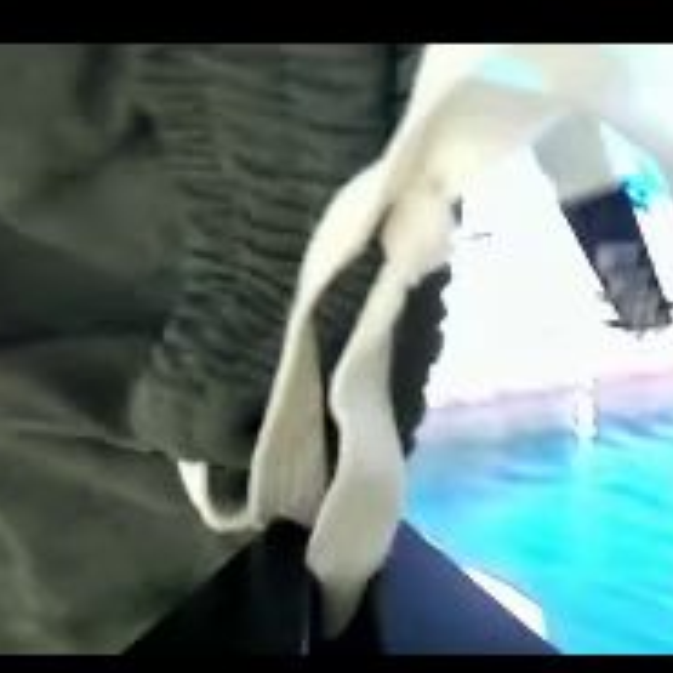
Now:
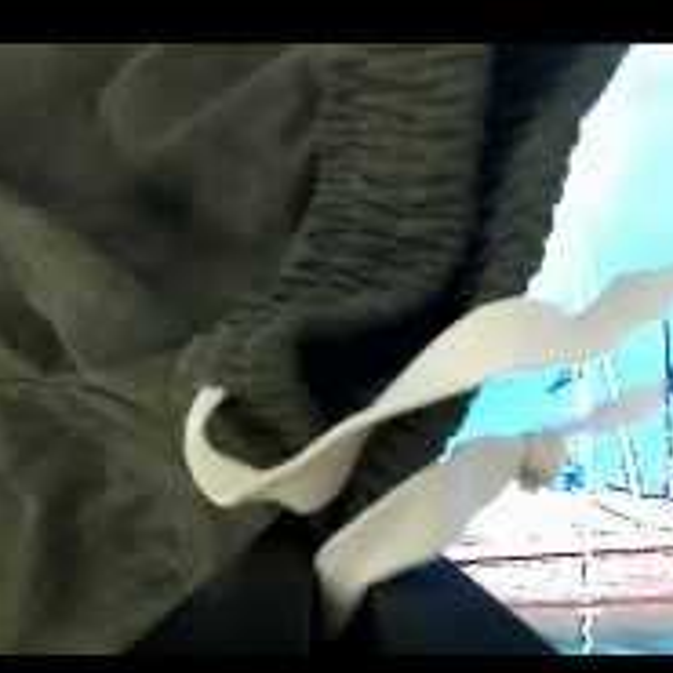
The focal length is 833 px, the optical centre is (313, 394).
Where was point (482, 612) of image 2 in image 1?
on the gripper
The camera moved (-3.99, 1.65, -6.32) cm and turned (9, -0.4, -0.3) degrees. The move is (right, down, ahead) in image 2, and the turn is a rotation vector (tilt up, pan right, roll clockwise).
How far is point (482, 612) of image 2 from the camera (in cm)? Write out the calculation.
Match in image 1: it moves with the camera, so can't triangulate
Estimated depth ≈ 13.3 cm
